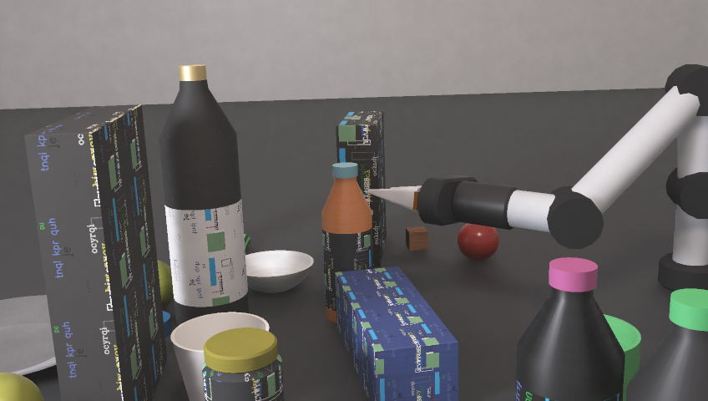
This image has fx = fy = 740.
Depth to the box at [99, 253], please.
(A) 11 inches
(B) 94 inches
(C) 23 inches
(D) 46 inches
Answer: C
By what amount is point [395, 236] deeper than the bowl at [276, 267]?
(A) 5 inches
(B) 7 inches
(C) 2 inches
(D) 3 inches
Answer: B
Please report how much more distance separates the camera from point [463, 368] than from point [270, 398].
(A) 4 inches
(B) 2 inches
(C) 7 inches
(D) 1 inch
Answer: C
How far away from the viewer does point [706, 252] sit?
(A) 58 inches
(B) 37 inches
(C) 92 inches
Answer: B
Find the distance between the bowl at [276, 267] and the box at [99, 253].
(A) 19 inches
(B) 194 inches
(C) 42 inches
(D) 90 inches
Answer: A
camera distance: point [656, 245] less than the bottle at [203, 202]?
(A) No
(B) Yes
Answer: A
